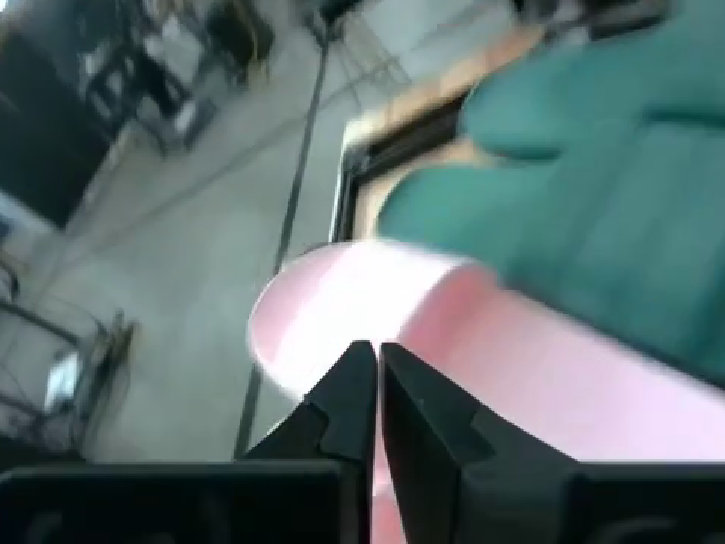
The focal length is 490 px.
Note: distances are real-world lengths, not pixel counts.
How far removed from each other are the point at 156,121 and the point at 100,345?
251.6cm

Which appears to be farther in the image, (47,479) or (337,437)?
(337,437)

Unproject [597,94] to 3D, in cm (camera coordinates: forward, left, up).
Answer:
(25.9, -12.0, 9.1)

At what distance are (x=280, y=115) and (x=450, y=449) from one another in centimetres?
351.1

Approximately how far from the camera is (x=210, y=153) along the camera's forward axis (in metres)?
3.797

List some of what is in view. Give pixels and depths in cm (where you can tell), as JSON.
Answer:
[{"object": "green slide", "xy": [662, 166], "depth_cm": 20.4}, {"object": "pink slide", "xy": [450, 348]}]

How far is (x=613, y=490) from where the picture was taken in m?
0.036

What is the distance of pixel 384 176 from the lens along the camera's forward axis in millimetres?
686

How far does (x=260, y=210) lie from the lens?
279.5 centimetres

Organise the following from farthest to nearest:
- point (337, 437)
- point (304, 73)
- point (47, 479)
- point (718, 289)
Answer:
1. point (304, 73)
2. point (718, 289)
3. point (337, 437)
4. point (47, 479)

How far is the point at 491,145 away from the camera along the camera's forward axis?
0.317 metres

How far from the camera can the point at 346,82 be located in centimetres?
299.1

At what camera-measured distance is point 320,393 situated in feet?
0.253

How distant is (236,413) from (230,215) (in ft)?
4.625

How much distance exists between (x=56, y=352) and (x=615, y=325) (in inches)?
144.48

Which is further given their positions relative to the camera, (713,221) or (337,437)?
(713,221)

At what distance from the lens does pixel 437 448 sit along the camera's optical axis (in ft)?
0.212

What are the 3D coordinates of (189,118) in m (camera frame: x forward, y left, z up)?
(4.322, 1.563, 1.381)
